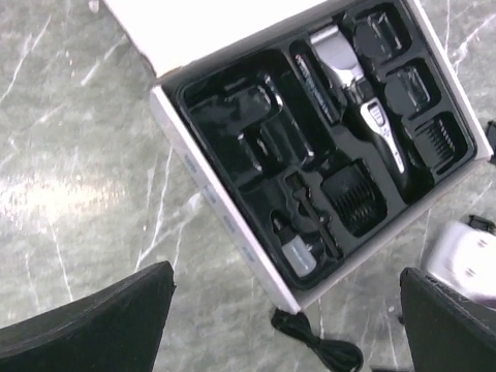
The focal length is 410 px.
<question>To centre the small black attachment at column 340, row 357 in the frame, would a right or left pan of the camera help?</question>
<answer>right</answer>
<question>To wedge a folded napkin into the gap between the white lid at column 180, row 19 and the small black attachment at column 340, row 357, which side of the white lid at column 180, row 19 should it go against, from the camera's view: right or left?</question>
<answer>right</answer>
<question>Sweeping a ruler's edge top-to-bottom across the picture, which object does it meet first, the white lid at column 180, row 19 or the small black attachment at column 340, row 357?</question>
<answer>the white lid</answer>
